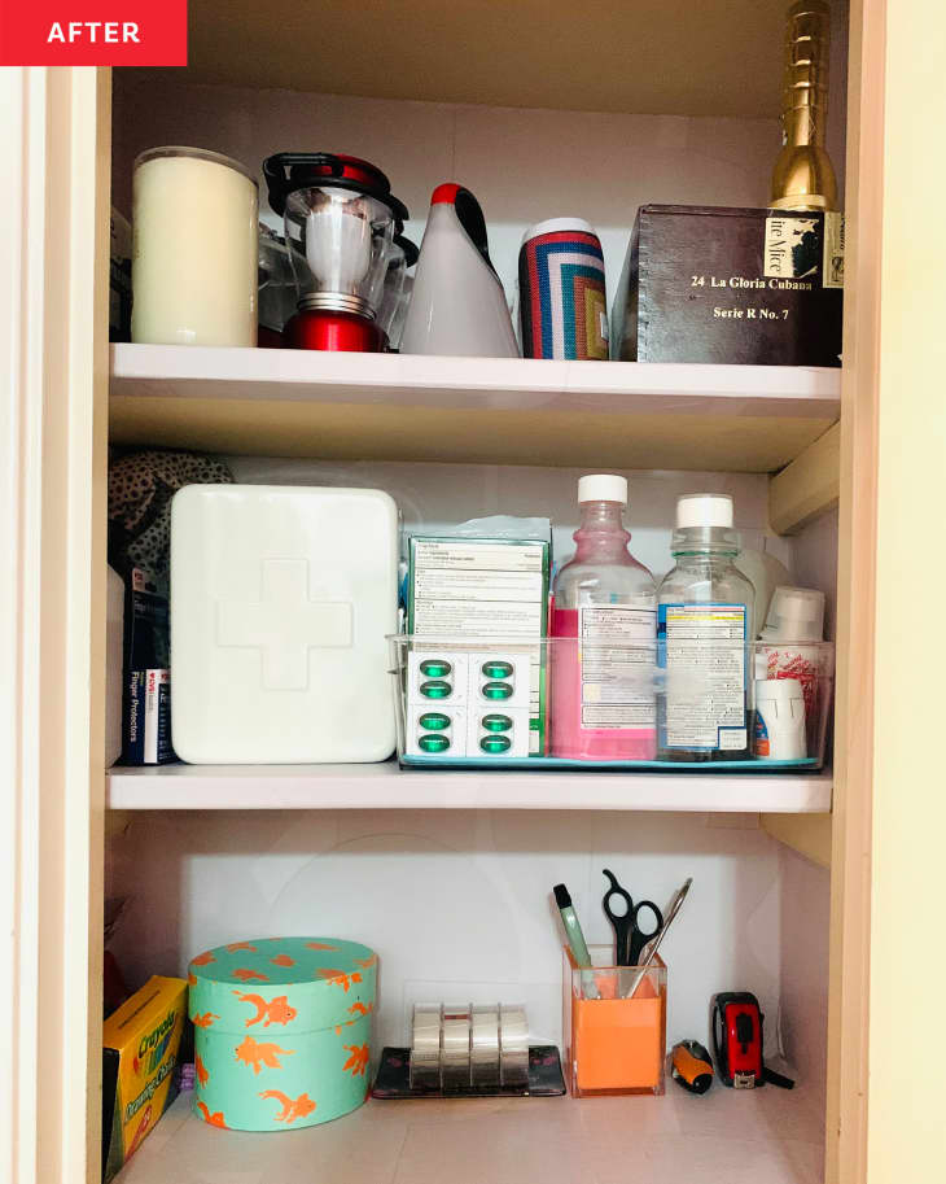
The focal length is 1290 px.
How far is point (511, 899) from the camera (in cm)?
108.1
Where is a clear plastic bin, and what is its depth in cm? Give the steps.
Pixel: (598, 704)
Edge pixels: (395, 700), (827, 708)
Size in pixels = √((827 − 395)² + (708 − 700)²) = 432 px
Physical size ≈ 29.2 cm
Depth = focal length × physical size ÷ size in pixels = 1290 × 29.2 ÷ 432 = 87.2 cm
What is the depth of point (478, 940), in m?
1.079
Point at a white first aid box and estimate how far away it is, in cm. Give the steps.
Pixel: (283, 623)
Edge pixels: (280, 760), (283, 488)
Size in pixels = √((283 − 280)² + (760 − 488)²) = 272 px
Physical size ≈ 19.4 cm
Depth = focal length × physical size ÷ size in pixels = 1290 × 19.4 ÷ 272 = 92.0 cm
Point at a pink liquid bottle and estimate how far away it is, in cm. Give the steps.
Pixel: (604, 638)
Edge pixels: (601, 475), (604, 757)
Size in pixels = √((604 − 601)² + (757 − 475)²) = 282 px
Physical size ≈ 19.2 cm
Depth = focal length × physical size ÷ size in pixels = 1290 × 19.2 ÷ 282 = 87.8 cm
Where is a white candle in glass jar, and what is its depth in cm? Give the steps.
Pixel: (193, 249)
Edge pixels: (188, 148), (198, 343)
Size in pixels = √((198 − 188)² + (343 − 148)²) = 195 px
Physical size ≈ 13.2 cm
Depth = focal length × physical size ÷ size in pixels = 1290 × 13.2 ÷ 195 = 87.3 cm
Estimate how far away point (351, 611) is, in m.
0.926
